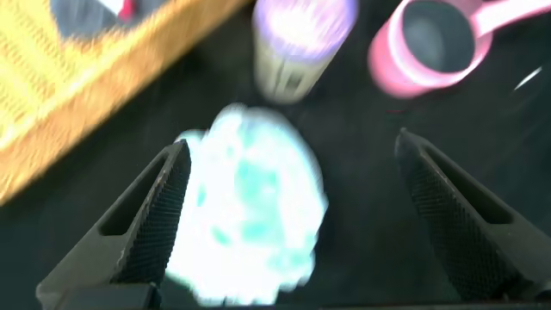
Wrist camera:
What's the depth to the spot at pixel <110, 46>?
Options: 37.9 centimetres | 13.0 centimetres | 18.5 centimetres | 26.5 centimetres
26.5 centimetres
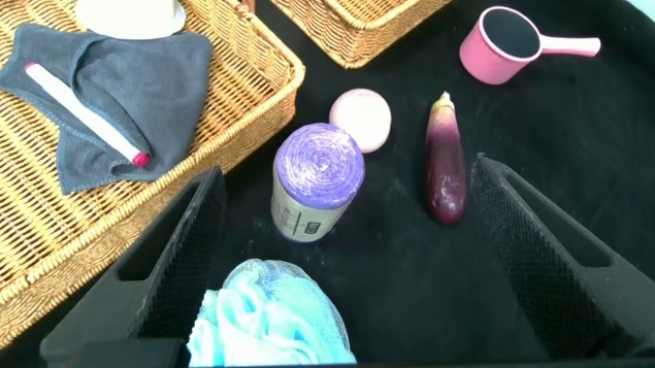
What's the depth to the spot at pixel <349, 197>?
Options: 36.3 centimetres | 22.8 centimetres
22.8 centimetres
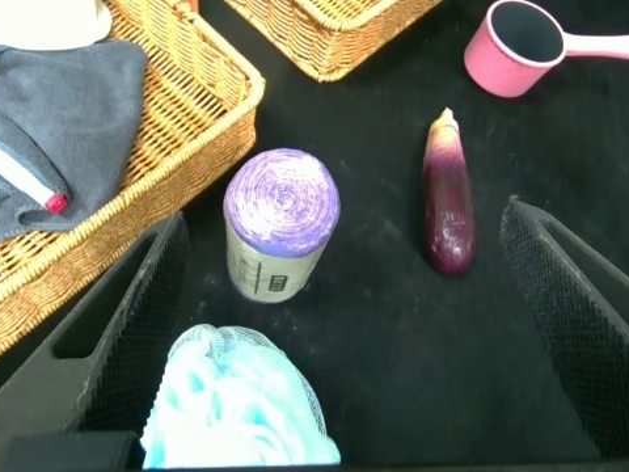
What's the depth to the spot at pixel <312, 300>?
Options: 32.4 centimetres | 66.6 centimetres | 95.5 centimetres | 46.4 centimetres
32.4 centimetres
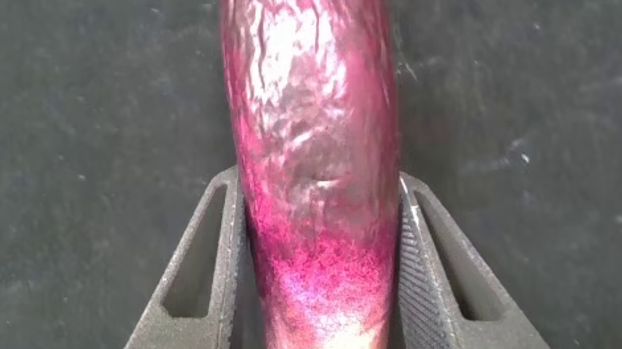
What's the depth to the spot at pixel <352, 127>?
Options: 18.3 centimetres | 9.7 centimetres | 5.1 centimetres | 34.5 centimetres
9.7 centimetres
